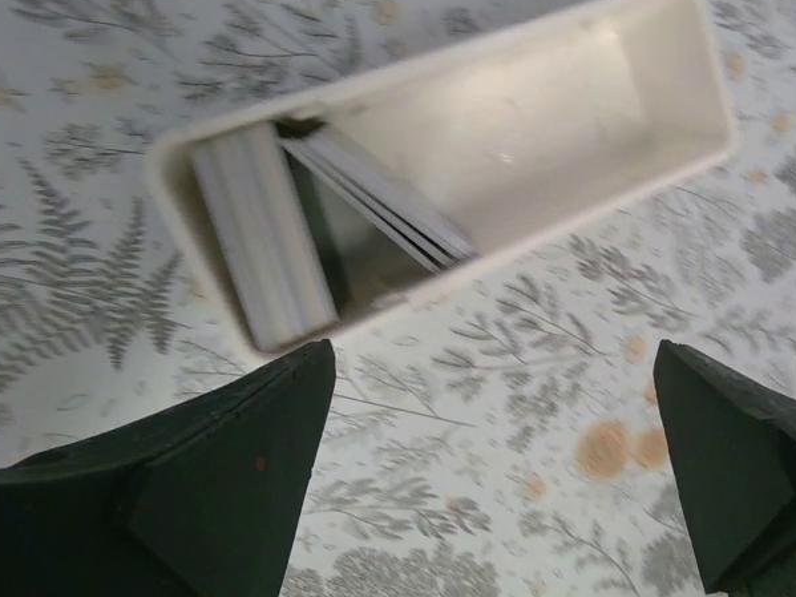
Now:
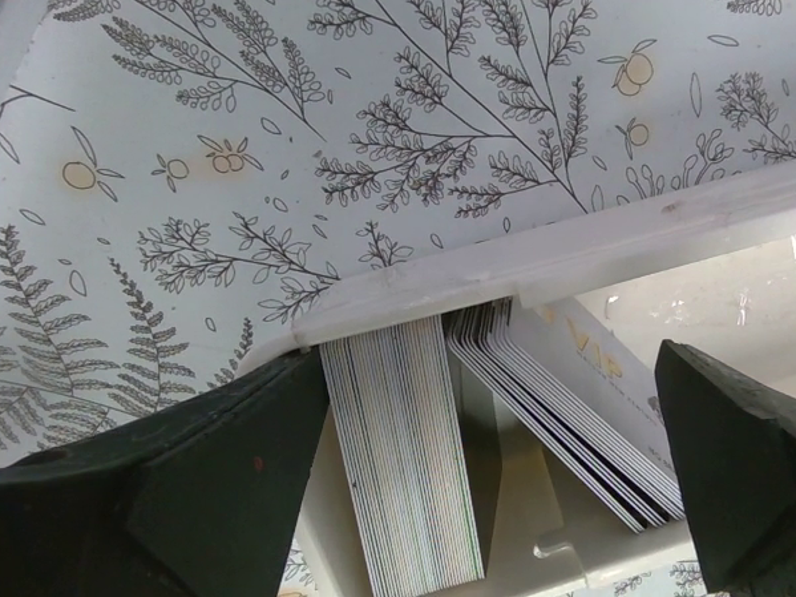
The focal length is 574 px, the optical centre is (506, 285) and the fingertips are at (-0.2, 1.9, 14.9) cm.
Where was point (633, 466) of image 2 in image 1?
[427, 225]
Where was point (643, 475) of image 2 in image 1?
[435, 231]
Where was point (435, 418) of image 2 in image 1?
[279, 195]
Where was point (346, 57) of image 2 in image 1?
[188, 7]
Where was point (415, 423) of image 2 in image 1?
[266, 200]
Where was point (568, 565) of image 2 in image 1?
[392, 302]
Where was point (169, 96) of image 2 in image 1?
[59, 36]
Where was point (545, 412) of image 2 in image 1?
[359, 190]
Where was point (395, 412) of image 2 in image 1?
[250, 192]
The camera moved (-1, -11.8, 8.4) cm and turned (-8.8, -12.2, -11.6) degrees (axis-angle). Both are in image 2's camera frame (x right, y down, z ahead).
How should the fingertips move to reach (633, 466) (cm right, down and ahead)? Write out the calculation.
Match in image 1: (427, 225)
Lens distortion: small
Without the rotation = (427, 225) rotated by (8.8, 12.2, 11.6) degrees = (572, 132)
Disparity in y = 132 - 466 = -334 px
Pixels from centre = 132 - 285 = -153 px
Depth = (focal length × move down - pixels from centre × move ahead) / disparity = (574 × (-11.8) - (-153) × 8.4) / (-334) = (-6773.2 - (-1285.2)) / (-334) = -5488 / (-334) = 16.4 cm
Right of the camera = (x - centre x) × depth / focal length = (633 - 506) × 16.4 / 574 = 3.6 cm
Down from the camera = (y - centre y) × depth / focal length = (466 - 285) × 16.4 / 574 = 5.2 cm
Offset = (right, down, depth) - fingertips = (3.6, 5.2, 16.4) - (-0.2, 1.9, 14.9) = (3.8, 3.3, 1.5) cm
Would closing now pinch that exact spot? no
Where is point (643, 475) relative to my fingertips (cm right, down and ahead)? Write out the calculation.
Match in image 1: (435, 231)
Lens distortion: small
Without the rotation = (435, 231) rotated by (8.8, 12.2, 11.6) degrees = (579, 139)
Disparity in y = 139 - 475 = -336 px
Pixels from centre = 139 - 285 = -146 px
Depth = (focal length × move down - pixels from centre × move ahead) / disparity = (574 × (-11.8) - (-146) × 8.4) / (-336) = (-6773.2 - (-1226.4)) / (-336) = -5546.8 / (-336) = 16.5 cm
Right of the camera = (x - centre x) × depth / focal length = (643 - 506) × 16.5 / 574 = 3.9 cm
Down from the camera = (y - centre y) × depth / focal length = (475 - 285) × 16.5 / 574 = 5.5 cm
Offset = (right, down, depth) - fingertips = (3.9, 5.5, 16.5) - (-0.2, 1.9, 14.9) = (4.1, 3.6, 1.6) cm
Would closing now pinch that exact spot? no
